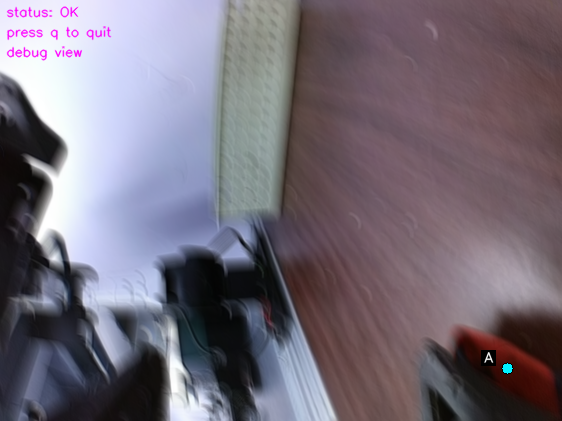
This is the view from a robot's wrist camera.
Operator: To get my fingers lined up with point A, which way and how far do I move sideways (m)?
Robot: 0.075 to the right
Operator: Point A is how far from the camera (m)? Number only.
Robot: 0.072
